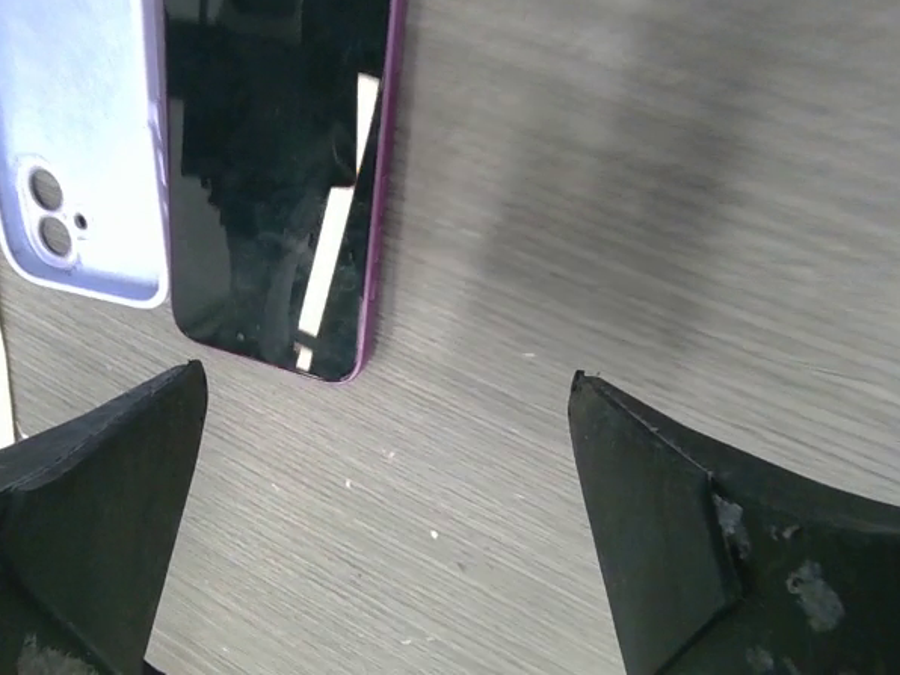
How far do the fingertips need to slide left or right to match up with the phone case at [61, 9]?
10.3 cm to the left
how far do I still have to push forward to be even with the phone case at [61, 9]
about 12.1 cm
